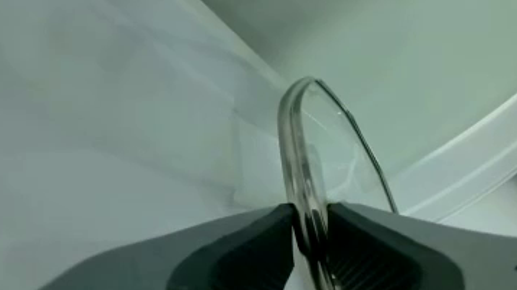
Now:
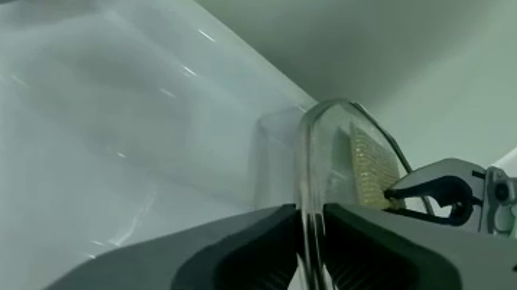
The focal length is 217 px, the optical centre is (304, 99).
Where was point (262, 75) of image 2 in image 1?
[239, 56]
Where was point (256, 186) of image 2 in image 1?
[233, 174]
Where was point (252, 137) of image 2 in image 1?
[226, 121]
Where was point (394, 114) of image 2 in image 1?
[358, 100]
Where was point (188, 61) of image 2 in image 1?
[160, 37]
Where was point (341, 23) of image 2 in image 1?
[316, 7]
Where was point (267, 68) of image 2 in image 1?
[244, 48]
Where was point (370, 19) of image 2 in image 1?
[344, 5]
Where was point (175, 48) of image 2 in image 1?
[147, 21]
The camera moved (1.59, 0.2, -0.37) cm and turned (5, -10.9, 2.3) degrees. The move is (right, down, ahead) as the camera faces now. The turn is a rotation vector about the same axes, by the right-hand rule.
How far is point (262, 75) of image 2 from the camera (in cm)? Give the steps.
Same point in image 1: (239, 56)
Lens distortion: small
With the camera's turn undone = (239, 56) rotated by (-5, 10.9, -2.3) degrees = (281, 78)
Shift in x = 281 - 262 = 19 px
Pixels from centre = 281 - 304 = -23 px
Depth = (focal length * move right - pixels from centre * move ahead) / shift = (217 * 1.59 - (-23) * (-0.37)) / 19 = (345.03 - 8.51) / 19 = 336.52 / 19 = 17.7 cm
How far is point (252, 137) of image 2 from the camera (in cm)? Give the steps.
Same point in image 1: (226, 121)
Lens distortion: small
With the camera's turn undone = (226, 121) rotated by (-5, 10.9, -2.3) degrees = (271, 141)
Shift in x = 271 - 252 = 19 px
Pixels from centre = 271 - 304 = -33 px
Depth = (focal length * move right - pixels from centre * move ahead) / shift = (217 * 1.59 - (-33) * (-0.37)) / 19 = (345.03 - 12.21) / 19 = 332.82 / 19 = 17.5 cm
